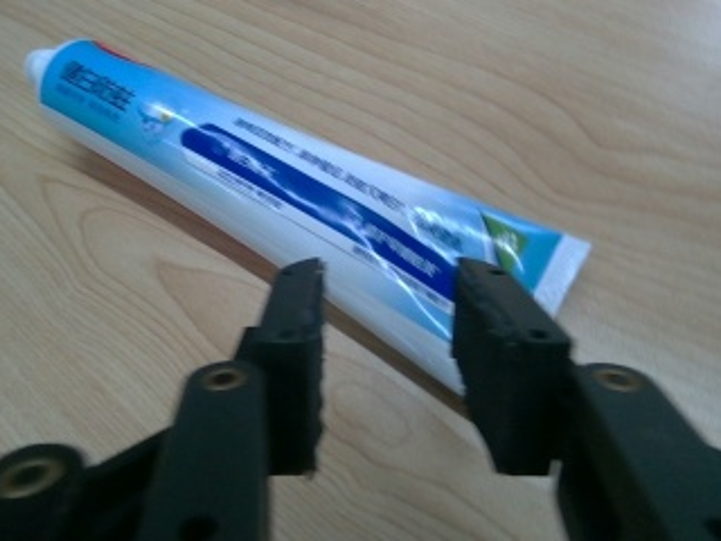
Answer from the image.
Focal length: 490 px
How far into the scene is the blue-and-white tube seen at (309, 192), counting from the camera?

~14.5 cm

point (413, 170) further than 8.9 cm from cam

Yes

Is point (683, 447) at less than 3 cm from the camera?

No

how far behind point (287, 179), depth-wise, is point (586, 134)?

~2.9 cm

